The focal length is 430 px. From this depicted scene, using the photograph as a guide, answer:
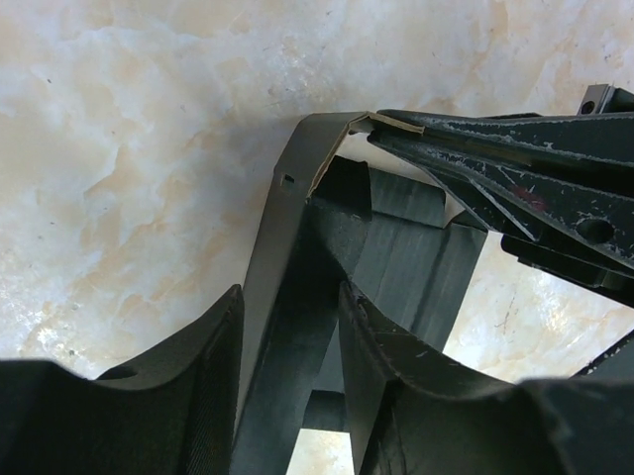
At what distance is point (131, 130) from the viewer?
0.18 meters

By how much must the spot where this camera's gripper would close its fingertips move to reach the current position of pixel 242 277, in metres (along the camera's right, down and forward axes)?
(-0.031, 0.002, 0.074)

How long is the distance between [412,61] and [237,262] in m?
0.14

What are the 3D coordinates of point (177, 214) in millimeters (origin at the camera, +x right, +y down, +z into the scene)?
(-67, -11, 202)

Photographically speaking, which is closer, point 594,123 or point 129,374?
point 129,374

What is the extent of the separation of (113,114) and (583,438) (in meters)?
0.20

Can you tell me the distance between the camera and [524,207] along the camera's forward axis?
0.470 ft

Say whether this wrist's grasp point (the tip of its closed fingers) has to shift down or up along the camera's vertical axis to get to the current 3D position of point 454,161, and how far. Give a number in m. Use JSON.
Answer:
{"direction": "up", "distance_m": 0.045}

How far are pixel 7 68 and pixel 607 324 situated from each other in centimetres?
42.1

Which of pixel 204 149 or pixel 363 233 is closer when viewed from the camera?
pixel 363 233

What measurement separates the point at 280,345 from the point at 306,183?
5.8cm

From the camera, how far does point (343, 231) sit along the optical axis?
14.6 centimetres

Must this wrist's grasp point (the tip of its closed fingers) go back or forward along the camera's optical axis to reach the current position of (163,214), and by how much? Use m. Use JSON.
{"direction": "forward", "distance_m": 0.051}

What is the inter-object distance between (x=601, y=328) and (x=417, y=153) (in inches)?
11.31

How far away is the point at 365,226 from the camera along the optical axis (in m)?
0.15

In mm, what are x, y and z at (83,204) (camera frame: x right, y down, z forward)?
(-105, -15, 186)

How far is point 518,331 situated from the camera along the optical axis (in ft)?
1.03

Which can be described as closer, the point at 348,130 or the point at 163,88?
the point at 348,130

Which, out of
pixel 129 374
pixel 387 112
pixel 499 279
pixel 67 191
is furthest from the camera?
pixel 499 279

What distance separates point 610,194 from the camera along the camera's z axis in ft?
0.43

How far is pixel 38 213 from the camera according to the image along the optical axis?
0.589 feet

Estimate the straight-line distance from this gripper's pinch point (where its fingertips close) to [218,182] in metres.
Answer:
0.08

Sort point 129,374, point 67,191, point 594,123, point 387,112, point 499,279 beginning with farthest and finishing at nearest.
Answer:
point 499,279
point 67,191
point 387,112
point 594,123
point 129,374

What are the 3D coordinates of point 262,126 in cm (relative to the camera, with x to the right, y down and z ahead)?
(-2.7, -5.4, 20.6)

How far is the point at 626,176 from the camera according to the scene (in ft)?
0.44

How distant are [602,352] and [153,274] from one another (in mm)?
355

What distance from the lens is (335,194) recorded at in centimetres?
14.5
